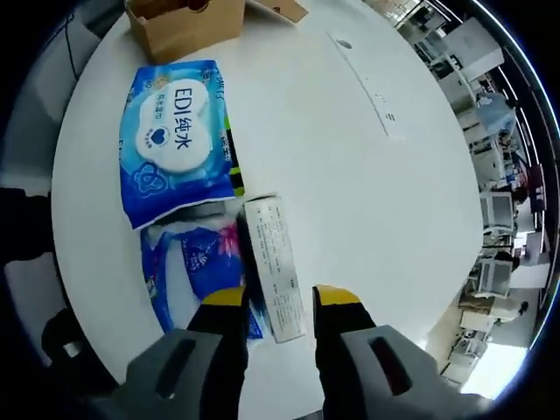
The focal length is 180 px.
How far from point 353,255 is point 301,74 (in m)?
0.268

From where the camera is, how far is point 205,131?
0.481ft

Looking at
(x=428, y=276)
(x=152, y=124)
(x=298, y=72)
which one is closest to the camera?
(x=152, y=124)

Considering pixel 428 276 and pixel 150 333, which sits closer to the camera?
pixel 150 333

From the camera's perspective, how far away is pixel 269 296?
0.122m

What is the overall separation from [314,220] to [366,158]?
0.396 feet

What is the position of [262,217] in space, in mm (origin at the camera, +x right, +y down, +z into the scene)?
(-12, 7, 127)

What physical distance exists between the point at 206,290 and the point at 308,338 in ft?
0.495

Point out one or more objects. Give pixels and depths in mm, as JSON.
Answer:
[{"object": "wipes pack", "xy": [180, 141], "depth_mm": 137}]

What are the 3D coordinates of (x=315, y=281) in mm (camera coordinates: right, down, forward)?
(40, 84, 195)

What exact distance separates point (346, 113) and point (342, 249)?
194mm

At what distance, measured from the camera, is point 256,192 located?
19.0cm

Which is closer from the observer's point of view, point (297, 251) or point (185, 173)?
point (185, 173)

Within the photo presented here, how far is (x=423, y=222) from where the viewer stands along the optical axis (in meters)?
0.257

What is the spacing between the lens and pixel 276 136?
0.665 ft

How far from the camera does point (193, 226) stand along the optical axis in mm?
127

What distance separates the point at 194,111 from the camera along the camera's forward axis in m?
0.145

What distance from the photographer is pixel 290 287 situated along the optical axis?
12.7cm
